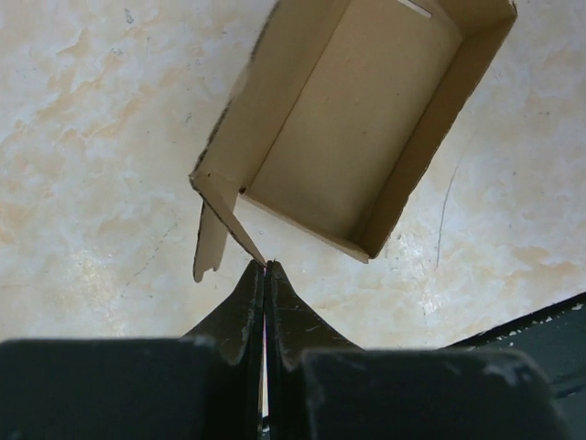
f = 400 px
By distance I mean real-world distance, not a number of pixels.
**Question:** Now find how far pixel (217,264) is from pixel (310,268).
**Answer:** Around 0.069 m.

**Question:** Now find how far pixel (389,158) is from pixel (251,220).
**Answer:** Around 0.107 m.

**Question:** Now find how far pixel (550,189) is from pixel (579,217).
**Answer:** Around 0.032 m.

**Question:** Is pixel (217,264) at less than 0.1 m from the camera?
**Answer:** No.

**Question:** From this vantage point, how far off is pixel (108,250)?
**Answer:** Around 0.278 m.

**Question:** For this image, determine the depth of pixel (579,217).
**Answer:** Around 0.312 m.

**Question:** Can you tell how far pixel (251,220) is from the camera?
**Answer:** Around 0.287 m.

